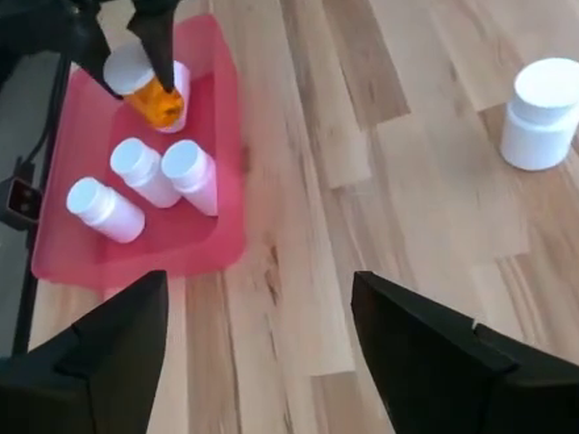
To tow the bottle at <108, 213> over to the white cap at <553, 82>, which way should the robot drag it, left or right?
right
Suppose the bottle at <108, 213> and the white cap at <553, 82> swapped spots. In the image, which side of the bottle at <108, 213> would the white cap at <553, 82> then be on: right or left?
left
If the bottle at <108, 213> and the white cap at <553, 82> were towed in a line straight toward the camera, would the bottle at <108, 213> be in front?
no
